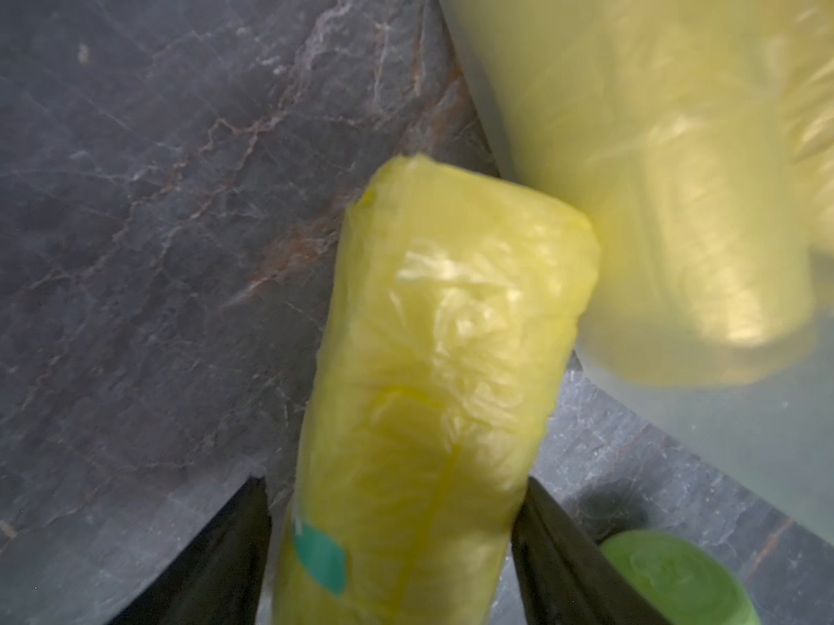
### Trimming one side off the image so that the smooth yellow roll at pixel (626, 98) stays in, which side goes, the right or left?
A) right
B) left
B

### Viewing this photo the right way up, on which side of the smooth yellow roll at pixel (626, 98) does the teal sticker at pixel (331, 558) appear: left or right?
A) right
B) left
B

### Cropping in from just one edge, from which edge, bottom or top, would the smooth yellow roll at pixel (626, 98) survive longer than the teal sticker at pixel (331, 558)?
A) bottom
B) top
A

